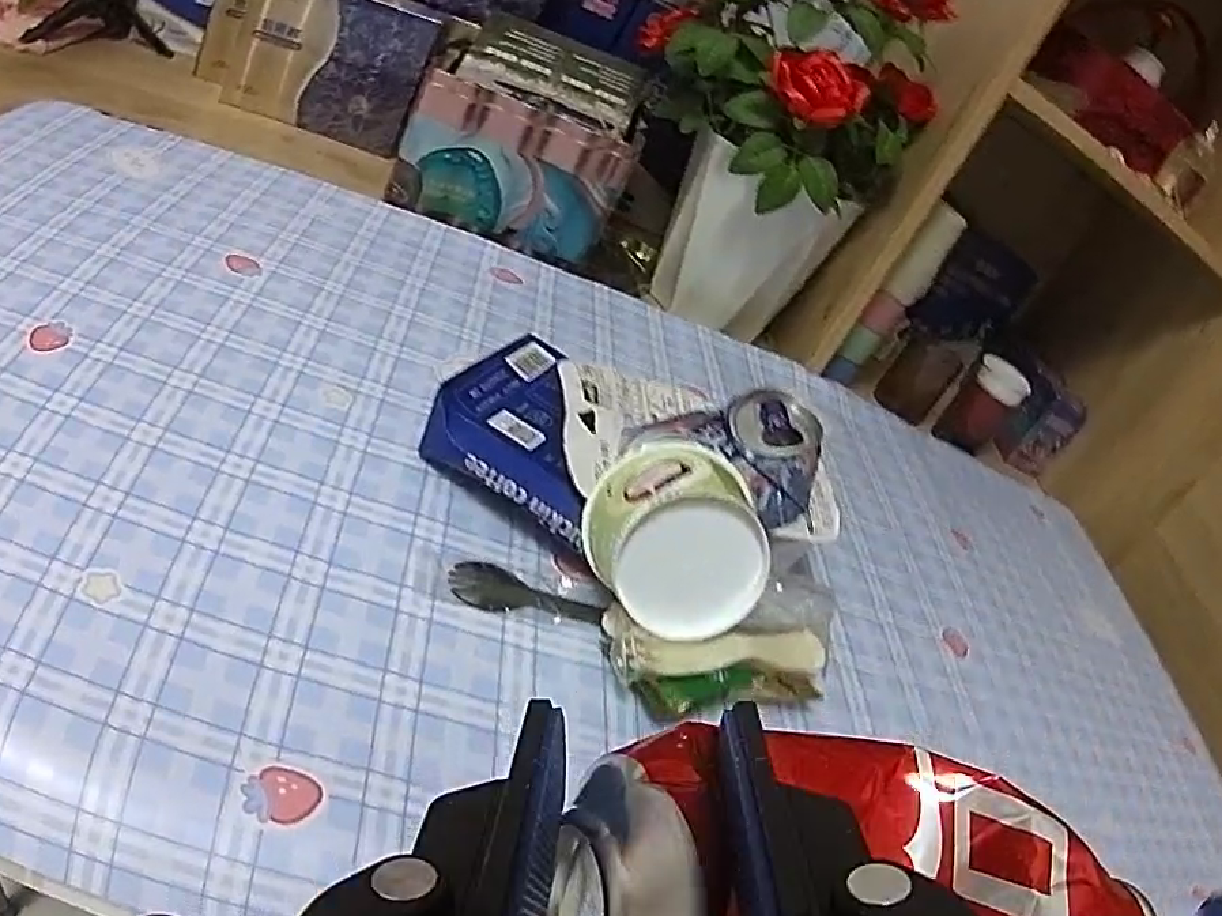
Relative to the blue box located at (x=494, y=429), where is the paper cup located at (x=676, y=539) along the camera's left/right, up/down and forward/back axes? I need it in centimetres. Use signs: + is right and up and forward. Answer in JSON.
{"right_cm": 9.2, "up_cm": -5.5, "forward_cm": -5.7}
From what you can see, is the paper cup too wide to fit between fingers opened to 10 centimetres? Answer in JSON.
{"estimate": false}
